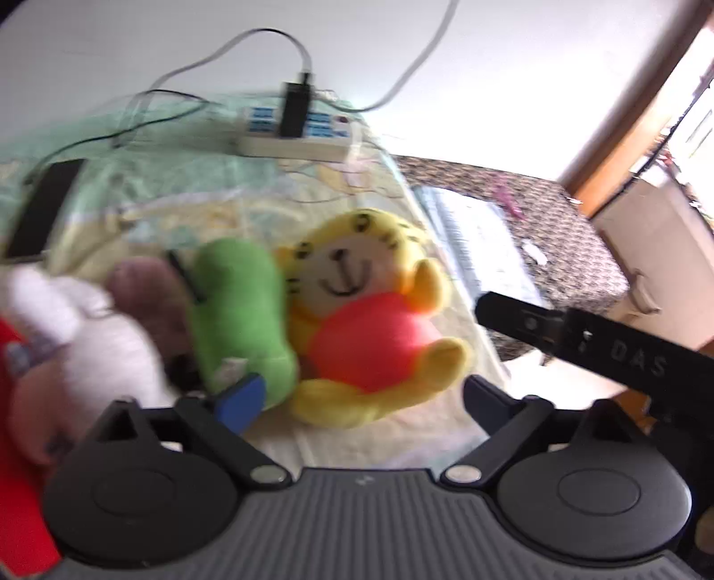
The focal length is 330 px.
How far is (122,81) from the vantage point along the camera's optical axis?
1.064 feet

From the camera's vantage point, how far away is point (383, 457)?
24.0 centimetres

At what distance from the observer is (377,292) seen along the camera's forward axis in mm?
231

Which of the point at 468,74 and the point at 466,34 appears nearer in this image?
the point at 466,34

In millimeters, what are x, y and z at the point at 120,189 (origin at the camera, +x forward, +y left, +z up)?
(288, 284, 123)

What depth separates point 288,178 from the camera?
1.230ft

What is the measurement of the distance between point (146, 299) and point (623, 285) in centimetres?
115.3

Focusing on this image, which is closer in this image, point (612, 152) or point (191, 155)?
point (191, 155)

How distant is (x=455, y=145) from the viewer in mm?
739

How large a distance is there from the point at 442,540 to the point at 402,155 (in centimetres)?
77.2

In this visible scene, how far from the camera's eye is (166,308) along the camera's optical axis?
0.208 meters

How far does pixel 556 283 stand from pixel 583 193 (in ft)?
2.117

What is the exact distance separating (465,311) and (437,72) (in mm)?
497

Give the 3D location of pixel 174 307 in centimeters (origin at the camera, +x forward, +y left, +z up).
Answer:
(21.3, 14.1, -0.8)

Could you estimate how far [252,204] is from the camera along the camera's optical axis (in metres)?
0.335

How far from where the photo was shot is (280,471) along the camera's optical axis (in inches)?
2.39

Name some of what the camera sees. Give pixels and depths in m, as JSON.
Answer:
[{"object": "white plush toy", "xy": [96, 339], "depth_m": 0.118}]

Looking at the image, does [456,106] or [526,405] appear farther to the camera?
[456,106]
